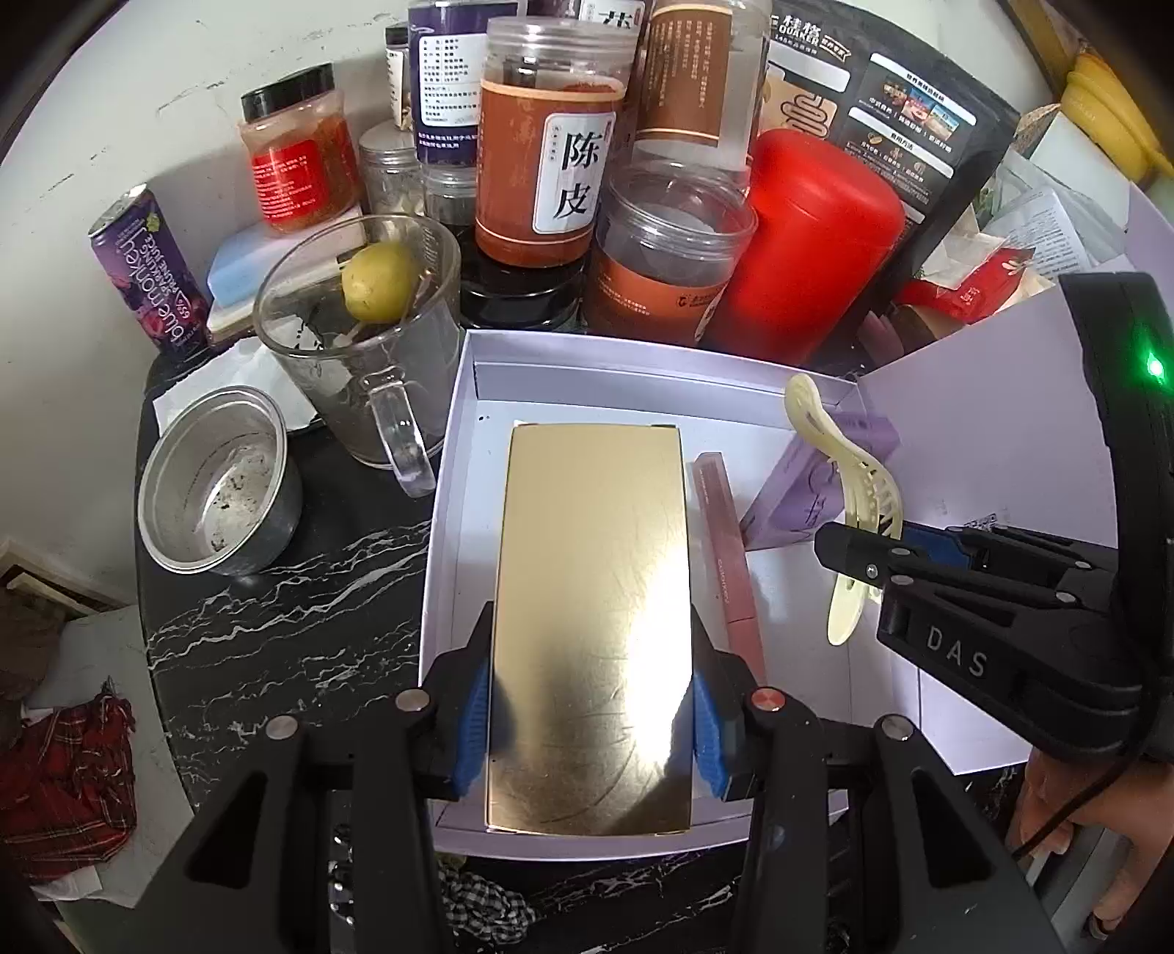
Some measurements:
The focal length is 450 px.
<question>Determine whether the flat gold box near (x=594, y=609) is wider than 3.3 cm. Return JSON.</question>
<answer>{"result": true}</answer>
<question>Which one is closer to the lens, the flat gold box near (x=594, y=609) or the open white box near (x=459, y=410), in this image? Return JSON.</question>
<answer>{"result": "flat gold box"}</answer>
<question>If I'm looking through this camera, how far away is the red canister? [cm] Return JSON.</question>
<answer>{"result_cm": 19.9}</answer>
